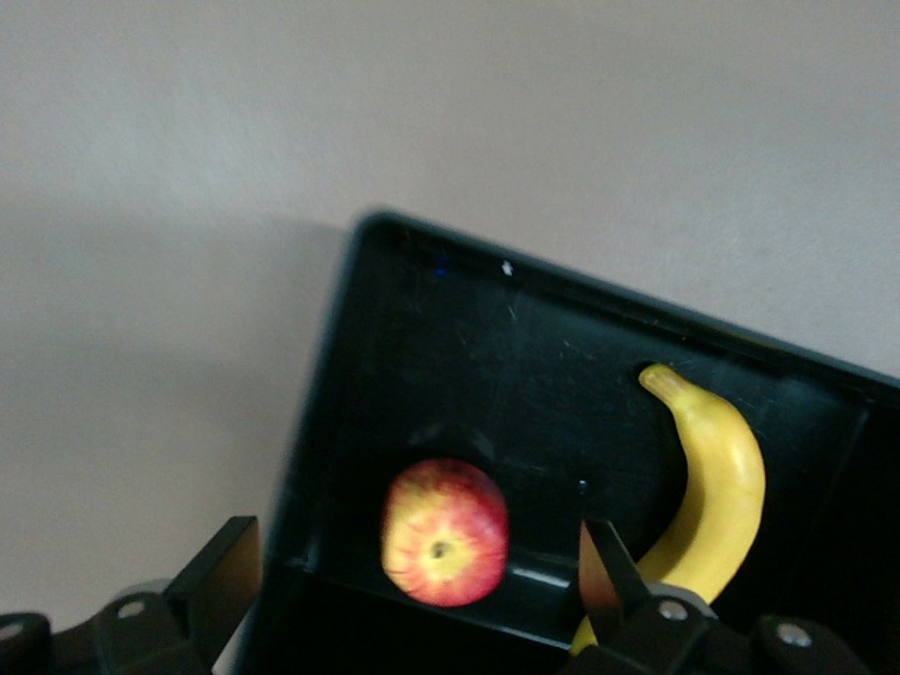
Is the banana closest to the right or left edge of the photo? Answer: right
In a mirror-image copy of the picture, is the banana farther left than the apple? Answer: yes
